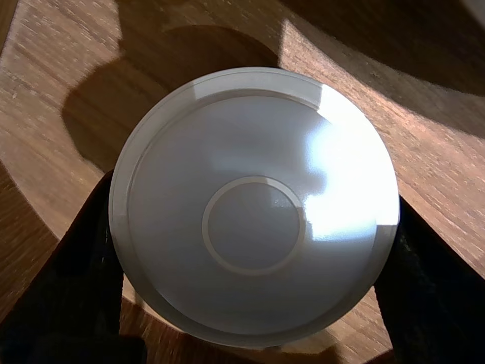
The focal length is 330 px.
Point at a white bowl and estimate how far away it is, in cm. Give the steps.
Pixel: (254, 210)
Edges: (119, 157), (386, 257)
Size in pixels = √((386 - 119)² + (257 - 157)²) = 285 px
Physical size ≈ 6.7 cm
Depth = focal length · physical size / size in pixels = 330 · 6.7 / 285 = 7.8 cm
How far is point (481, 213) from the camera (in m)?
0.136
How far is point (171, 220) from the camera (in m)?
0.077
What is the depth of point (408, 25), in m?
0.117
